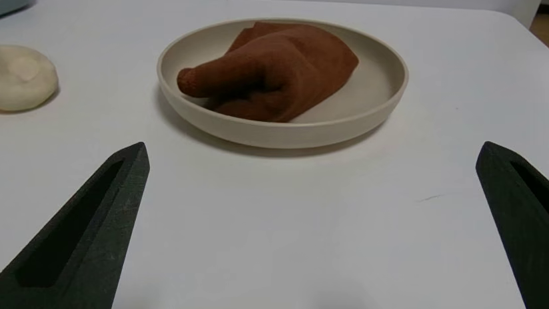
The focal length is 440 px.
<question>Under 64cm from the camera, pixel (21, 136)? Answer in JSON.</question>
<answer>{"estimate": true}</answer>
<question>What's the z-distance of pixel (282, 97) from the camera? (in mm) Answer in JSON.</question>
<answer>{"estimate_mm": 325}</answer>
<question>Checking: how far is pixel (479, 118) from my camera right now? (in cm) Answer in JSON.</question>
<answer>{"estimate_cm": 37.9}</answer>
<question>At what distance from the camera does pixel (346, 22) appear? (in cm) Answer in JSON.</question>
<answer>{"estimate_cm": 57.1}</answer>
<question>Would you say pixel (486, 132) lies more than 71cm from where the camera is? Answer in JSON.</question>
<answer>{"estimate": false}</answer>
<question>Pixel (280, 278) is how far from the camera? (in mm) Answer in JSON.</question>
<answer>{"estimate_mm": 229}</answer>
